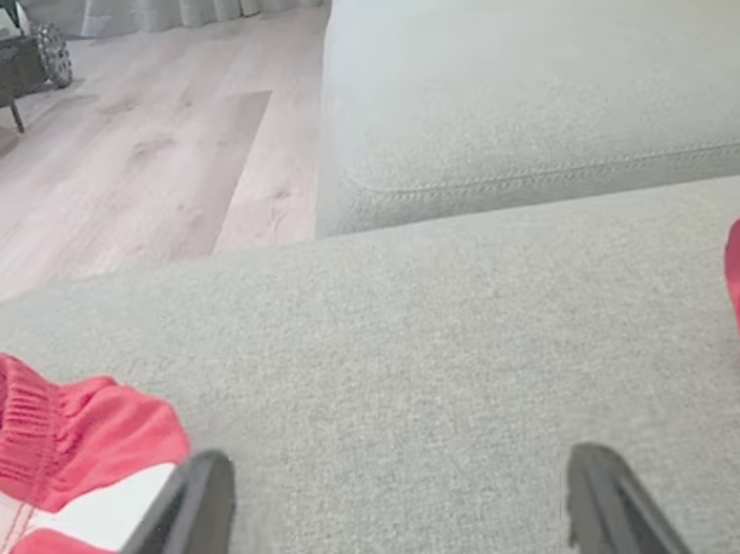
(1) Verify: pixel (54, 490) has smaller depth from the camera than pixel (35, 191). Write 1 for yes and 0 for no.
Solution: 1
(2) Tell me the distance from the camera to pixel (120, 103). Round it.
Solution: ~105 in
(3) I need the actual distance from pixel (416, 173) to pixel (214, 167), not the on-screen one. Round it.
Solution: ~51 in
